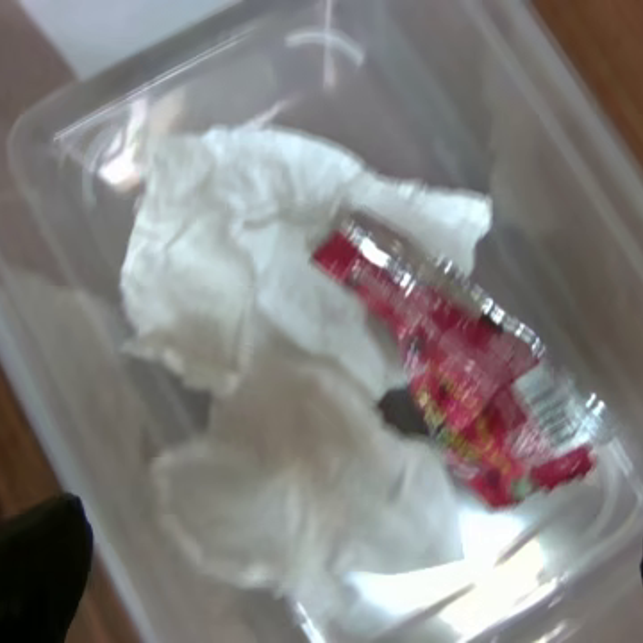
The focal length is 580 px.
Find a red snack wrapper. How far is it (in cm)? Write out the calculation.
Position in the image: (513, 420)
Edge pixels: (332, 233), (568, 481)
Apparent size = sqrt((568 - 332)**2 + (481 - 233)**2) = 342 px
Physical size ~ 13.8 cm
Depth = focal length * physical size / apparent size = 580 * 13.8 / 342 = 23.4 cm
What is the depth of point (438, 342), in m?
0.232
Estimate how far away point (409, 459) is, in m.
0.255
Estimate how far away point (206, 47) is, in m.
0.283
